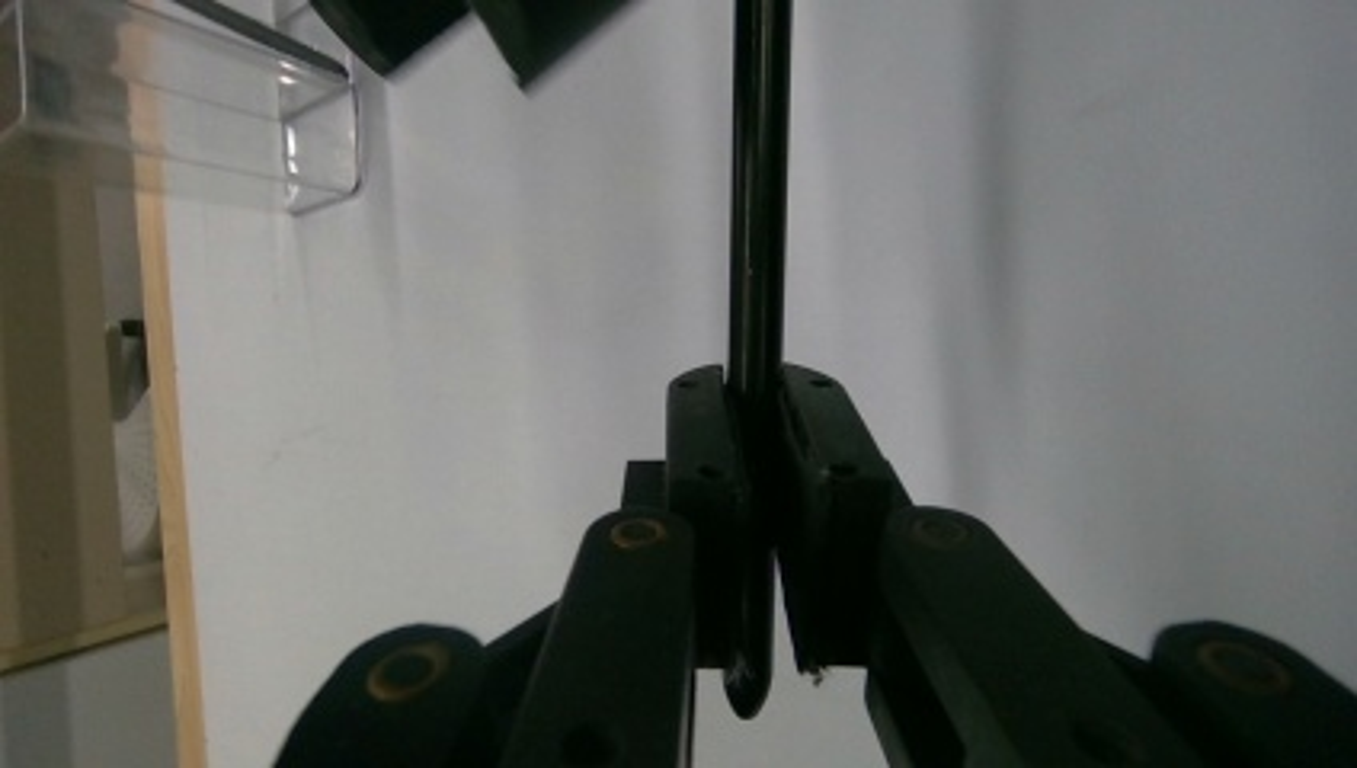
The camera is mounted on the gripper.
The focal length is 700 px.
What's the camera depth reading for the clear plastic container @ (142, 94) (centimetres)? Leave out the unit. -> 21.3
